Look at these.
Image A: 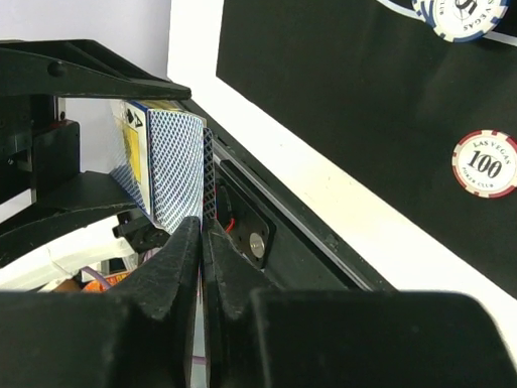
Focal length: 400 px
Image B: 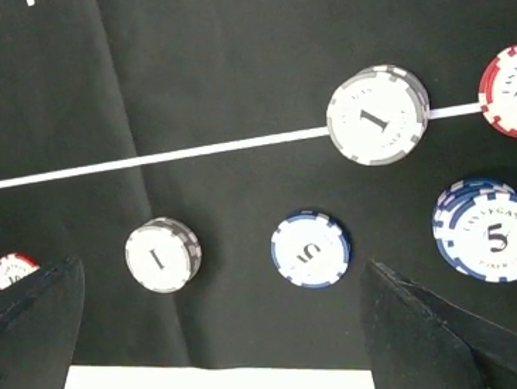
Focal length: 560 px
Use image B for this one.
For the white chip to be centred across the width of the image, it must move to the left.
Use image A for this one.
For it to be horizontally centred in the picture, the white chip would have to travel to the left.
